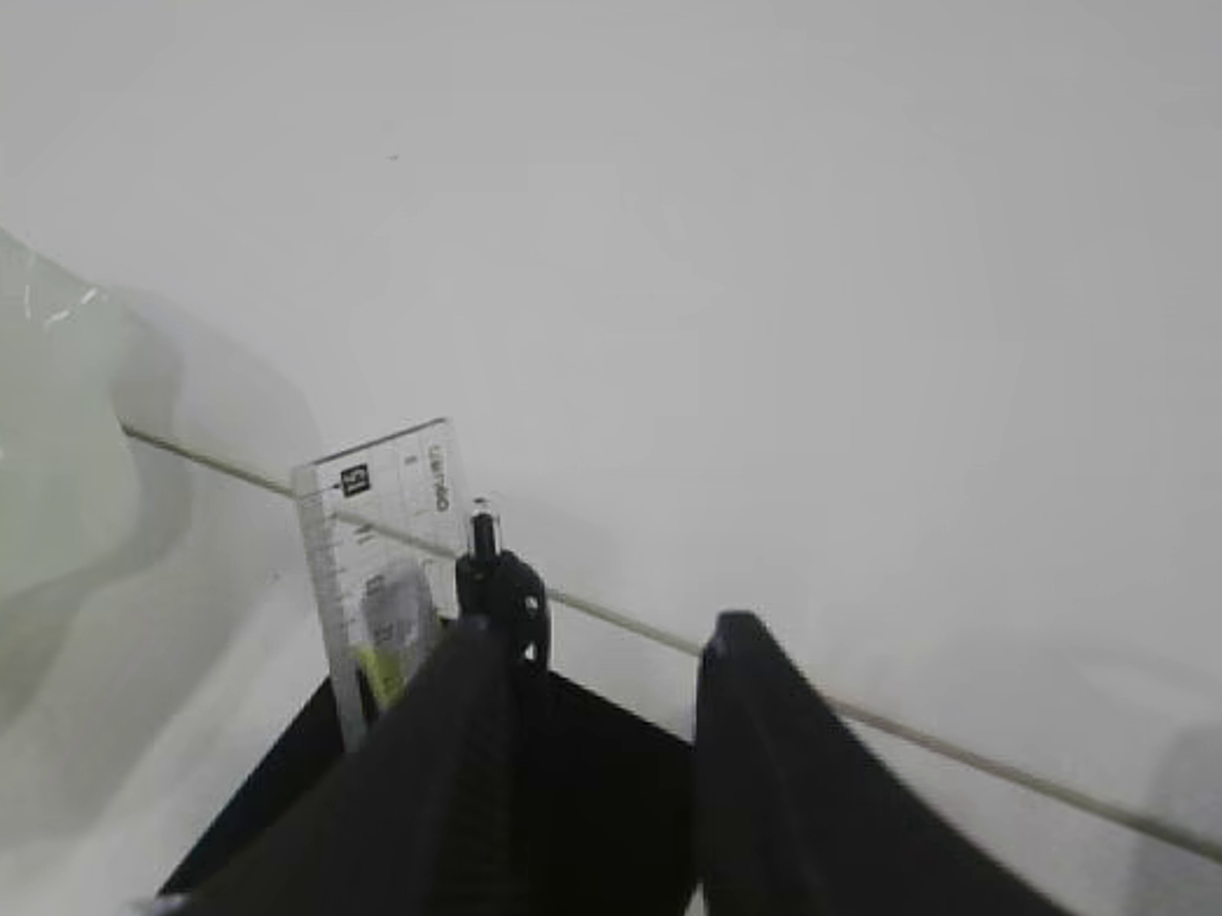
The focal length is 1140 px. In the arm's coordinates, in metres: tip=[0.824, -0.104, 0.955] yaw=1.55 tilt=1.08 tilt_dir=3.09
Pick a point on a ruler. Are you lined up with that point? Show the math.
Ruler: at (382, 505)
Spot straight below the gripper: (554, 891)
Offset right in the picture ≈ -0.032 m
Offset up in the picture ≈ 0.051 m
Picture right, in the arm's axes = (cos(yaw), sin(yaw)) = (cos(1.55), sin(1.55)) = (0.021, 1.000)
Picture up, in the arm's axes = (-sin(yaw), cos(yaw)) = (-1.000, 0.021)
Move = offset right · picture right + offset up · picture up = -0.032 · (0.021, 1.000) + 0.051 · (-1.000, 0.021) = (-0.052, -0.031) m
Target = tip + move = (0.824, -0.104) + (-0.052, -0.031) = (0.772, -0.135) m
Distance to move = √((-0.052)² + (-0.031)²) = 0.061 m
Lined up (within 0.02 m)? 0.061 ≥ 0.02, so no
